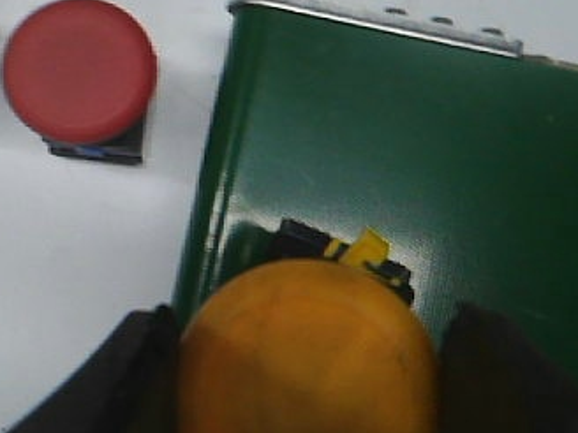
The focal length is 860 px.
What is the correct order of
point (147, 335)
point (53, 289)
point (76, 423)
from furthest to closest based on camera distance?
point (53, 289)
point (147, 335)
point (76, 423)

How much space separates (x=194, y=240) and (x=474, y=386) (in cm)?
12.7

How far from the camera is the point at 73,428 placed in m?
0.09

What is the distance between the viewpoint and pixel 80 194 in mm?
294

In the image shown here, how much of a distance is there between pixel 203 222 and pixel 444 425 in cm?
11.5

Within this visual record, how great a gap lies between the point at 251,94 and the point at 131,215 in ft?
0.28

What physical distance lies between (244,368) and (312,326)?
1.1cm

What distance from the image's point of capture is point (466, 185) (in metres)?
0.23

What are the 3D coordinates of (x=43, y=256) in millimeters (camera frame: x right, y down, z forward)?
(-82, 13, 293)

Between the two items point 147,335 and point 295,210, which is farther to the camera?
point 295,210

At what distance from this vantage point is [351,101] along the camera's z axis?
23.1 centimetres

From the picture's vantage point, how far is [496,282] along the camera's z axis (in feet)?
0.77

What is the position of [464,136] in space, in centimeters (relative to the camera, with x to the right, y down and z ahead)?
(4.8, -2.2, 23.4)

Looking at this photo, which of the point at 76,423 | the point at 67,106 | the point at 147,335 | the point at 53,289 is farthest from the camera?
the point at 53,289

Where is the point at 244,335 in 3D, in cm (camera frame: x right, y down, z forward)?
(-0.6, 1.7, 12.5)

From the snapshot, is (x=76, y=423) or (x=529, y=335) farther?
(x=529, y=335)

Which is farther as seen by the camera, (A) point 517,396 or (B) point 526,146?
(B) point 526,146

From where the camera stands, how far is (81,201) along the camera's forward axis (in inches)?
11.59

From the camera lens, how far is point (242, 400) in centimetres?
12.4

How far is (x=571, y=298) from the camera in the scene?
235 mm

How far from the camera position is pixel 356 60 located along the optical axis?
232 mm

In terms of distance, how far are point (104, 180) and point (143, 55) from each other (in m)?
0.08
